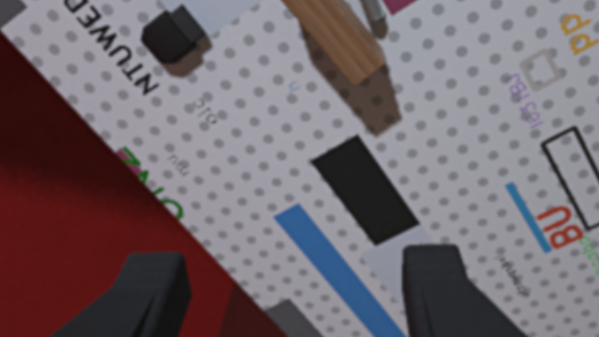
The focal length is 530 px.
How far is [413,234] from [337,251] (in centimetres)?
5.5

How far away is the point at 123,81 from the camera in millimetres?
328

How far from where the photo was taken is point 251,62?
31.3cm

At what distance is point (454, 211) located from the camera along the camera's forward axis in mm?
351

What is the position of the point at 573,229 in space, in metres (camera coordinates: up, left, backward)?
(-0.041, -0.186, -0.349)

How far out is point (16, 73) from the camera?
774 millimetres

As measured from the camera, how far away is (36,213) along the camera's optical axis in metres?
0.69

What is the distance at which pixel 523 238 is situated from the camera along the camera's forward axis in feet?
1.17

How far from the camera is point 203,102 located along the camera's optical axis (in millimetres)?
329

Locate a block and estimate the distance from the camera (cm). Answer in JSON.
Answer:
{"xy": [334, 25], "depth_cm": 26.6}

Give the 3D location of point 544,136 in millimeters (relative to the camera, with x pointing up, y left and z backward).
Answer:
(19, -152, -318)

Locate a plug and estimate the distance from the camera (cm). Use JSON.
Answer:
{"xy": [172, 34], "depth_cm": 30.1}

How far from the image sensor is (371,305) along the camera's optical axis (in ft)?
1.30
